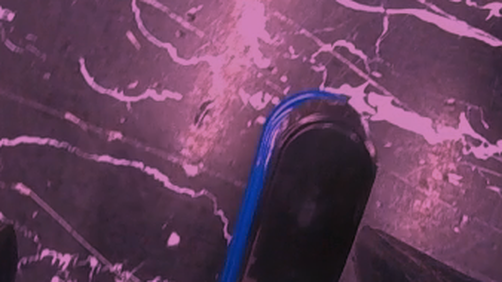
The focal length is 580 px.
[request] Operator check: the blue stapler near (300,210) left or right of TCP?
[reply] right
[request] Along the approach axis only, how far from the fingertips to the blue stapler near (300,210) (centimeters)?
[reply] 0.7 cm
